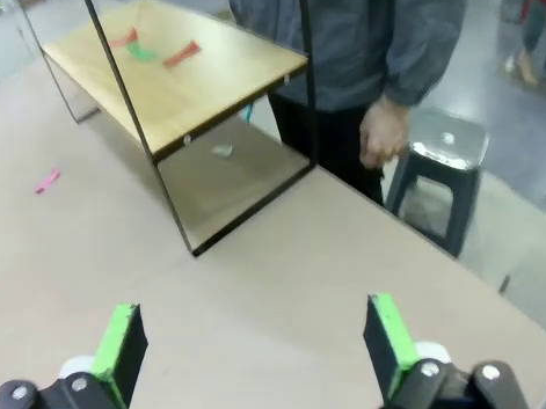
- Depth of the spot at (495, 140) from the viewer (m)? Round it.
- The spot at (495, 140) sits about 1.62 m away.
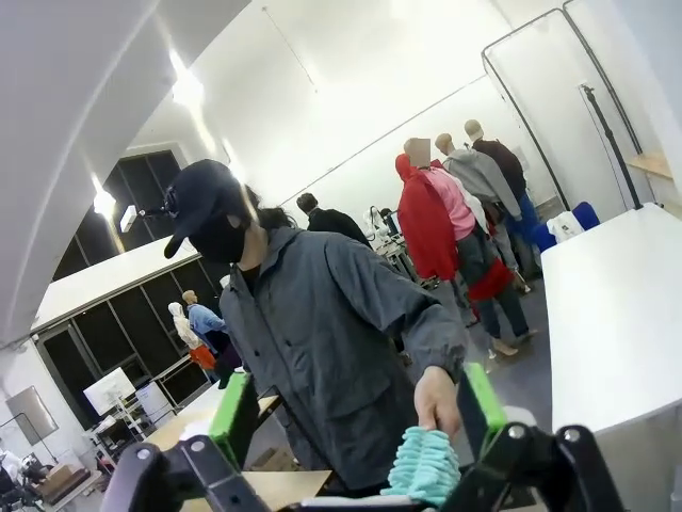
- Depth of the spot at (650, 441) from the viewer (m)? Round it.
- The spot at (650, 441) sits about 0.98 m away.
